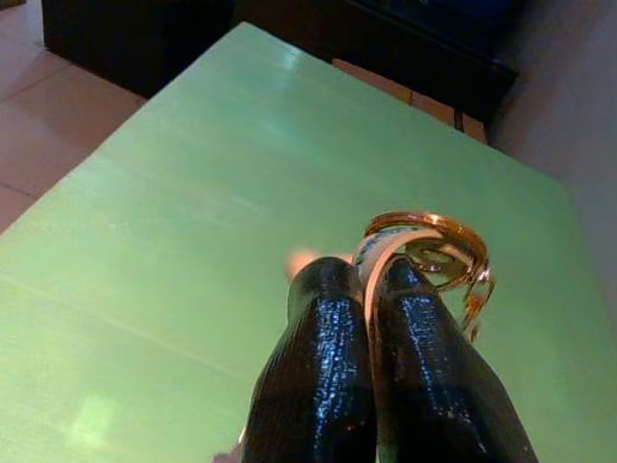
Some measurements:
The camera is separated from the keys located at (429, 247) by ten centimetres.
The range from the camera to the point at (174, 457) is twenty-two centimetres.
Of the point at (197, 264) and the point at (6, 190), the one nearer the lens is the point at (197, 264).
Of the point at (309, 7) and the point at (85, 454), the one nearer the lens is the point at (85, 454).
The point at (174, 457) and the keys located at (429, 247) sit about seventeen centimetres from each other.
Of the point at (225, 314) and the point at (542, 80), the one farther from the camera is the point at (542, 80).
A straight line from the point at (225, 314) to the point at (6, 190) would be eighty-nine centimetres long.
